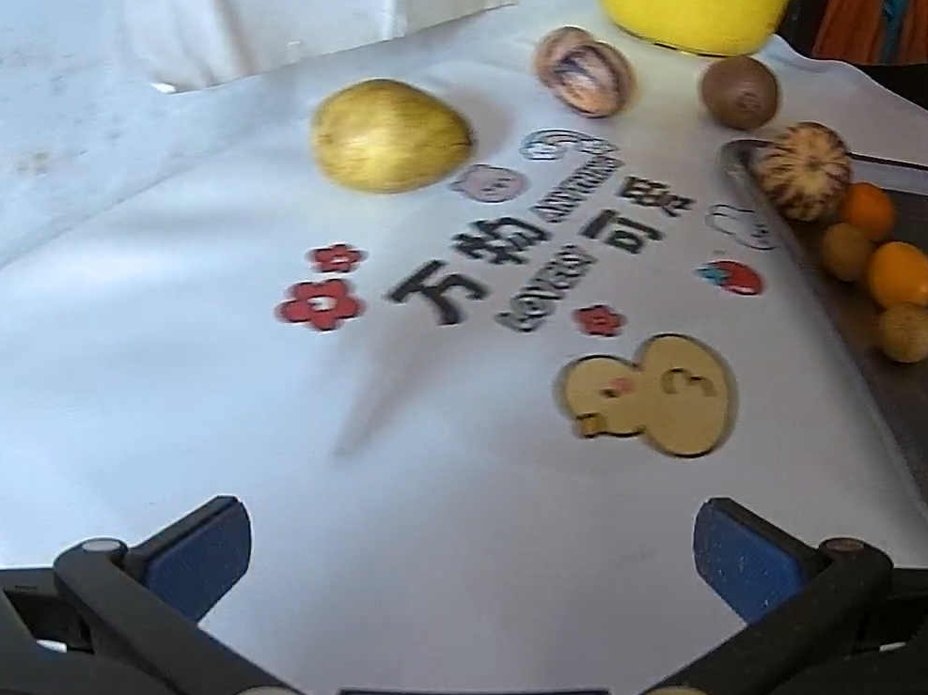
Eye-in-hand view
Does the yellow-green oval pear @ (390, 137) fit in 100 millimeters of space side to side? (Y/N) Y
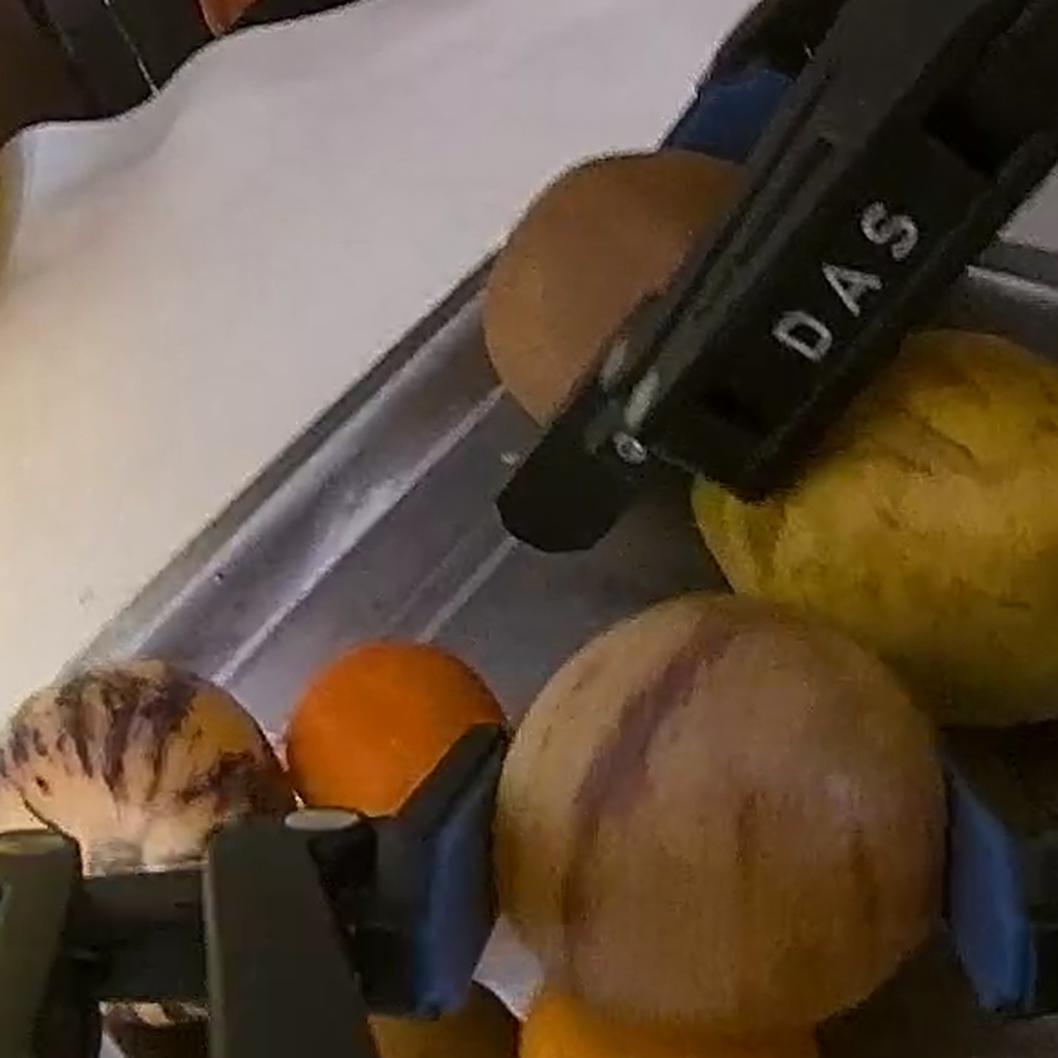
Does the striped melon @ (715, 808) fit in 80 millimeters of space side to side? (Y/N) Y
